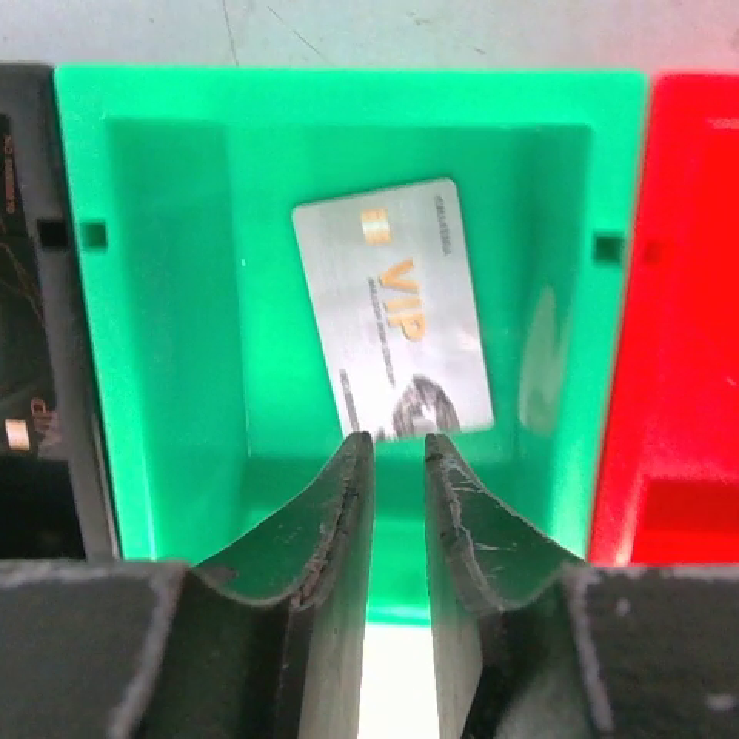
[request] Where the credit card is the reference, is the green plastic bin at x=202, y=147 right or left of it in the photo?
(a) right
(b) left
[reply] b
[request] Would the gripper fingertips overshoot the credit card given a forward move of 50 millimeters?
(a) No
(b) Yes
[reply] a
